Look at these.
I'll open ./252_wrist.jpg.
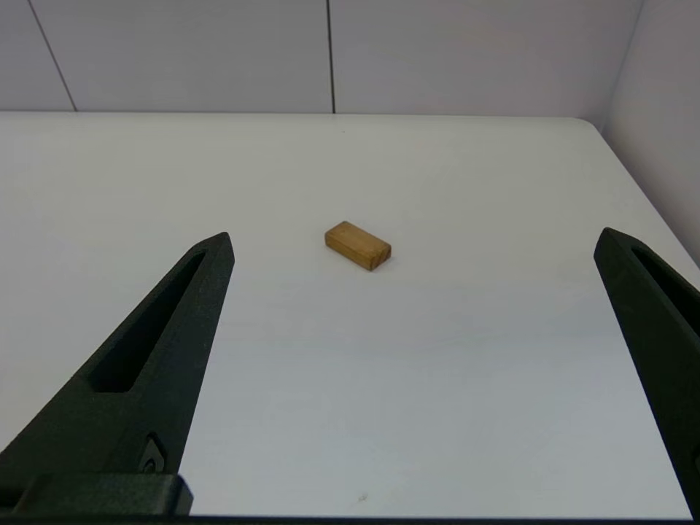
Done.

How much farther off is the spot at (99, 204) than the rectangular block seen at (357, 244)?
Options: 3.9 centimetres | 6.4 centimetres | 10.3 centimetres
10.3 centimetres
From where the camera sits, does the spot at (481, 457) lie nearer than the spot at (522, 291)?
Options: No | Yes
Yes
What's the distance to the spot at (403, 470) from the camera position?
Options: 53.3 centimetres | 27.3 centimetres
27.3 centimetres
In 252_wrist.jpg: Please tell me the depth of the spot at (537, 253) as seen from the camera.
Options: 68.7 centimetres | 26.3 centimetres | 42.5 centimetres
42.5 centimetres
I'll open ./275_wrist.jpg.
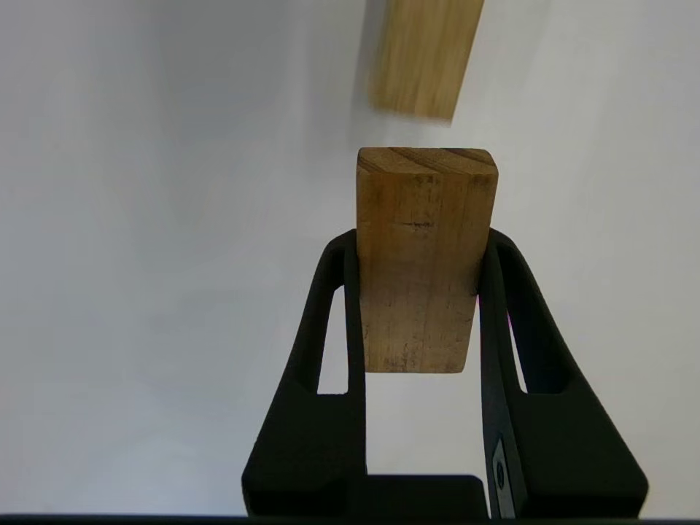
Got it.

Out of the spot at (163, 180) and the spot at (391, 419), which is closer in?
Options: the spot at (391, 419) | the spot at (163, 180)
the spot at (163, 180)
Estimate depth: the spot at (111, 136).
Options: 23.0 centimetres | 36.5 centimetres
23.0 centimetres
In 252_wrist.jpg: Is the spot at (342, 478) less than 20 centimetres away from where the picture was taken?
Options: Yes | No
No
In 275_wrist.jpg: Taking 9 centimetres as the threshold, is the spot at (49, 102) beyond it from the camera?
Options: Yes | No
Yes
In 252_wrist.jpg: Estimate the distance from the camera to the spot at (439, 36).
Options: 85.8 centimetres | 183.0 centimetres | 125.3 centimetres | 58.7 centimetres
58.7 centimetres
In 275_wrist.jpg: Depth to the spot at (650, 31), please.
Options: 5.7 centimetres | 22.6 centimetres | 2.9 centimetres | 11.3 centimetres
22.6 centimetres
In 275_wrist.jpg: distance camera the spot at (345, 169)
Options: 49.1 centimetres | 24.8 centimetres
24.8 centimetres
